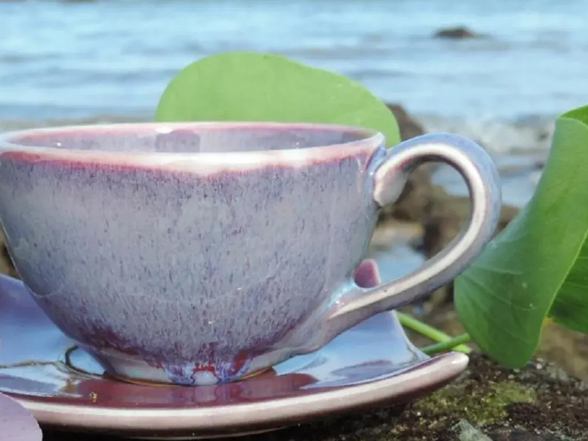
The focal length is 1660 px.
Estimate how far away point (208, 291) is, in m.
0.32
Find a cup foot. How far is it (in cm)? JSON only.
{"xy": [181, 371], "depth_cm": 33.3}
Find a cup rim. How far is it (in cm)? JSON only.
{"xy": [220, 155], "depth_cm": 30.2}
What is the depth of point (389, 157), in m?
0.33
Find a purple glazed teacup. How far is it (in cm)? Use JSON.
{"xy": [214, 235], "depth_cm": 30.8}
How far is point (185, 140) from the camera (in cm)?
37.5
